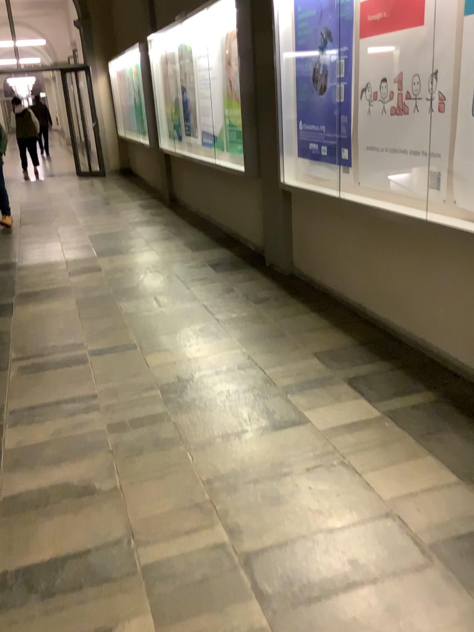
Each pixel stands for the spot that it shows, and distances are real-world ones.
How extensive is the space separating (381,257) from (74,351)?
1.95 metres

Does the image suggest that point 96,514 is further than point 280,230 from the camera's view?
No

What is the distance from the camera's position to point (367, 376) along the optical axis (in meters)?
3.15

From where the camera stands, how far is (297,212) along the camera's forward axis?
4.64m

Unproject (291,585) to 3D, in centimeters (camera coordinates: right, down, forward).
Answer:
(16, 81, 180)

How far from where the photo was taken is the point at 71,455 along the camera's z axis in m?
2.56

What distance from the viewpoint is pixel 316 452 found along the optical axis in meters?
2.48

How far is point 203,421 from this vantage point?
9.11ft

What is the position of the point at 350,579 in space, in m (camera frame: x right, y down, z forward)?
(0.34, 0.80, 1.82)

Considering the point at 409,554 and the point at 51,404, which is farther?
the point at 51,404

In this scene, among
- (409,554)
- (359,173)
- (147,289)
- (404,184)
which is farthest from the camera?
(147,289)

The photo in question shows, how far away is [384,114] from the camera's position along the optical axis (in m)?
3.23

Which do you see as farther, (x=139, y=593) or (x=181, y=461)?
(x=181, y=461)

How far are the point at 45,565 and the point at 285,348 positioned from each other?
6.36 feet

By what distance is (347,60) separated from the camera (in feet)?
11.6

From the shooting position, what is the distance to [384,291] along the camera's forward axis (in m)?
3.63

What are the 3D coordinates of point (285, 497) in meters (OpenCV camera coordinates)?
(0.18, 0.67, 2.21)

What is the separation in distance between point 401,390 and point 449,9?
174 cm

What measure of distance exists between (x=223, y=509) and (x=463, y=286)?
1.59 m

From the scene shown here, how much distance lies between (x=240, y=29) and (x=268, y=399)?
10.9 ft

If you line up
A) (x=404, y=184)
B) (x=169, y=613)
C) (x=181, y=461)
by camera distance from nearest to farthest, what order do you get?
(x=169, y=613)
(x=181, y=461)
(x=404, y=184)

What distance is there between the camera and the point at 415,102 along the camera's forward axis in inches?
116

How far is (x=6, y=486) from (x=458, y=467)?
178 centimetres
